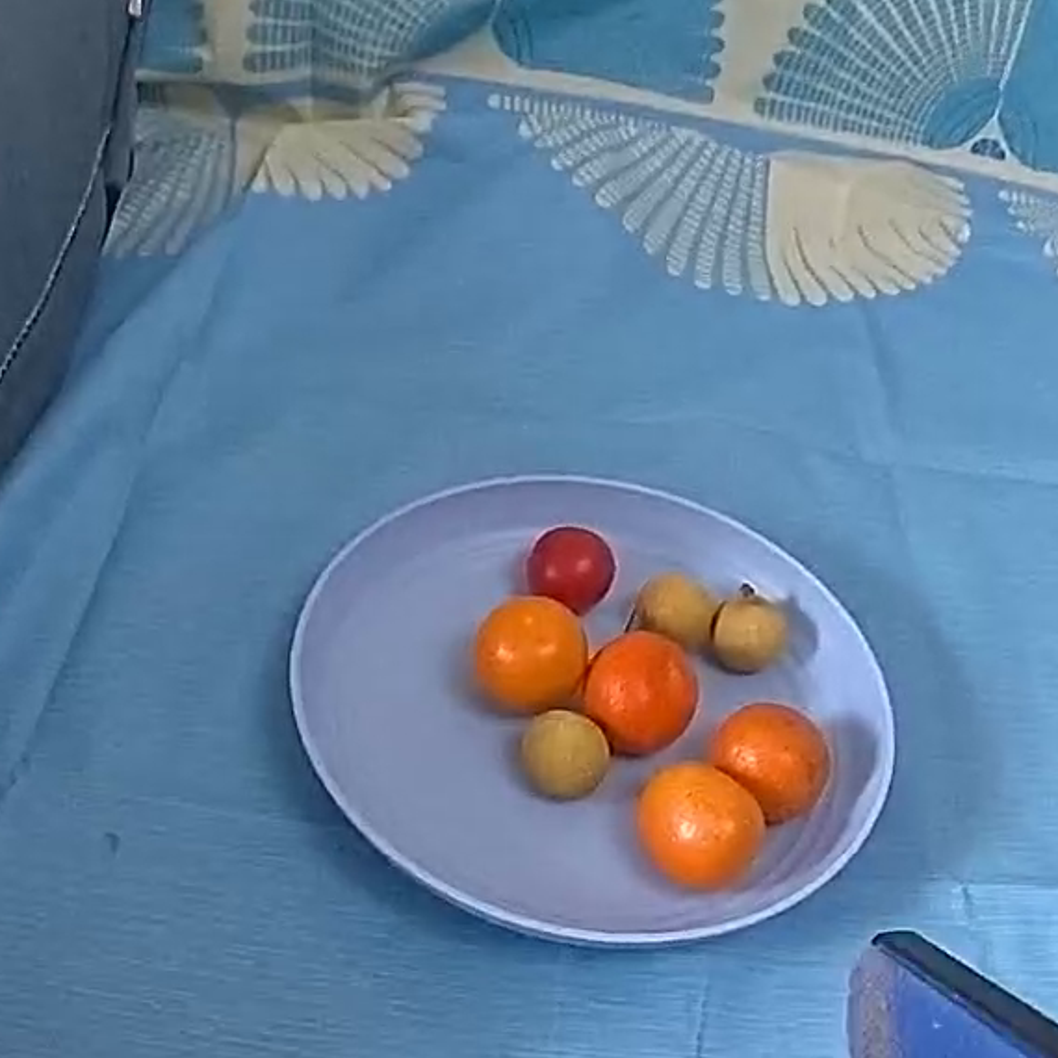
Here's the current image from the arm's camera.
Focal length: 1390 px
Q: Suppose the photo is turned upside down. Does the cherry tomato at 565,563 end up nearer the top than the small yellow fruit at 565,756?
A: no
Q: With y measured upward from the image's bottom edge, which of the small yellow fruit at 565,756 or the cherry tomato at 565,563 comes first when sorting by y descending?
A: the cherry tomato
